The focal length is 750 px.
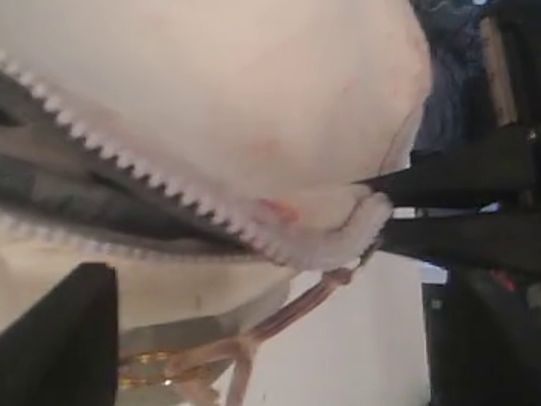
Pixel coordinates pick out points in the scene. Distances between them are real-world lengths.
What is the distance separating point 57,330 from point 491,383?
0.054m

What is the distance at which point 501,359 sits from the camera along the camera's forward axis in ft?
0.308

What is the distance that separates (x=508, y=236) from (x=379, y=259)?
0.524 m

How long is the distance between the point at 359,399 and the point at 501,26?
49.0cm

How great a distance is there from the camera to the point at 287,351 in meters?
0.608

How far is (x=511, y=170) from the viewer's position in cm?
27.3

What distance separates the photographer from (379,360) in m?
0.771

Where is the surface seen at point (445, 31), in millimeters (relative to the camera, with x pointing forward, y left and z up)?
(3173, -752, 735)

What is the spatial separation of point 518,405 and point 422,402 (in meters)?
0.823

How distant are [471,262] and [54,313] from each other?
7.91 inches

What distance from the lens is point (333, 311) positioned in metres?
0.686

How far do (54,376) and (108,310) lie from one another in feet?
0.068

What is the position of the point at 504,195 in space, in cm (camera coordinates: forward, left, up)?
(27.9, -8.6, 0.3)

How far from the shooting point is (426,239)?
274 millimetres

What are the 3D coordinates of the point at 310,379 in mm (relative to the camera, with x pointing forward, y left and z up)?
(641, -33, -142)

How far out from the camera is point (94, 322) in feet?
0.329

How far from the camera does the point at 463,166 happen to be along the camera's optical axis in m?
0.277

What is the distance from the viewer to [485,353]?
10.0 centimetres
